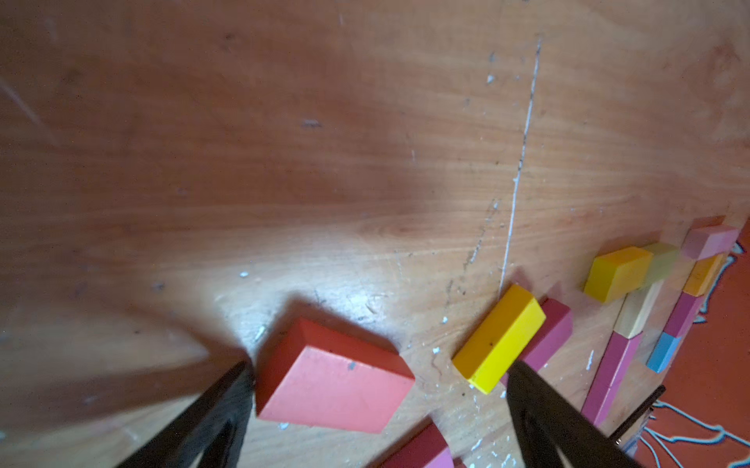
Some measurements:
wrist-cam fingertip alignment to the red block @ (332, 381) - left 0.017 m; down 0.001 m
fingertip plane to the yellow block @ (483, 361) - 0.032 m
the red block @ (332, 381) distance from viewpoint - 0.095 m
the yellow block @ (483, 361) lateral offset from jaws - right 0.056 m
